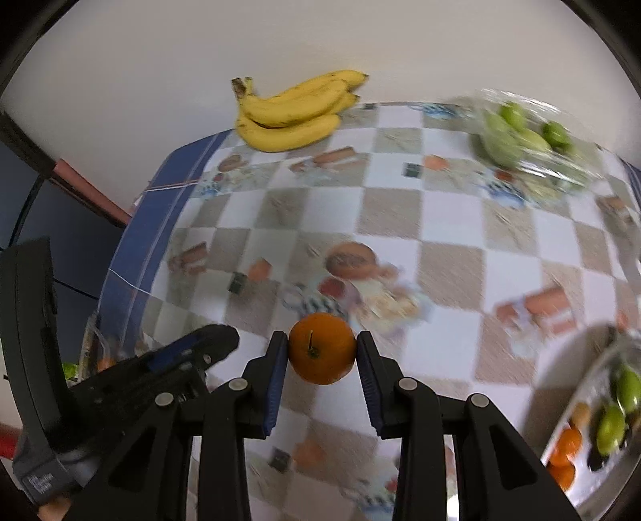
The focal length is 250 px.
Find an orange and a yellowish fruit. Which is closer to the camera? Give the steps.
Orange: at (321, 339), depth ≈ 11.2 cm
Yellowish fruit: at (268, 140), depth ≈ 32.8 cm
Comparison: 11.2 < 32.8
Closer to the camera: orange
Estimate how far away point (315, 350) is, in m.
0.111
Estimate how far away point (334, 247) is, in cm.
25.4
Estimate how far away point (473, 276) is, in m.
0.195
